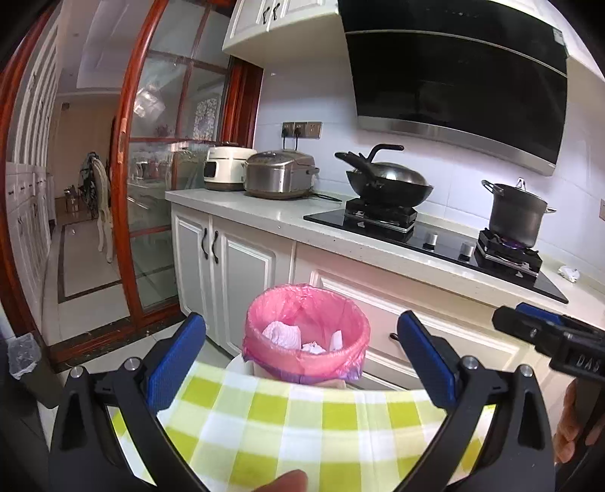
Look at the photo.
From where the camera sits, does the point at 175,301 lie nearer than the point at 495,246?
nope

Depth of the point at 473,134 from the viewer?
613 millimeters

the depth at the point at 295,60?
1028 millimeters

Is the point at 315,428 at less than 120 millimeters from the camera?
nope

So how far away from us is the point at 248,226 in this picture?
705 millimeters

